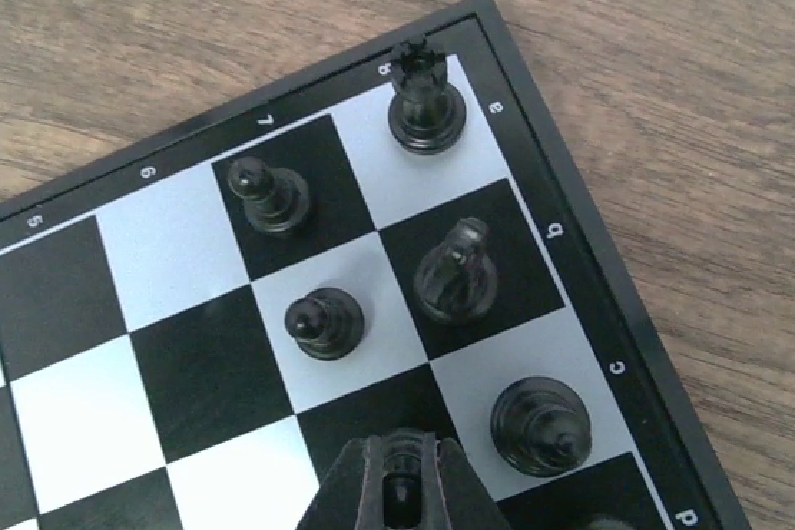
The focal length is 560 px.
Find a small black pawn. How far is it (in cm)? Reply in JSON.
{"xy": [401, 492], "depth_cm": 8.3}
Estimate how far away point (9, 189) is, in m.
0.160
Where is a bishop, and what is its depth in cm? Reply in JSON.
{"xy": [537, 424], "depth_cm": 8.8}
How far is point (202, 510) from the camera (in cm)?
12.1
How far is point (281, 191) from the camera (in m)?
0.119
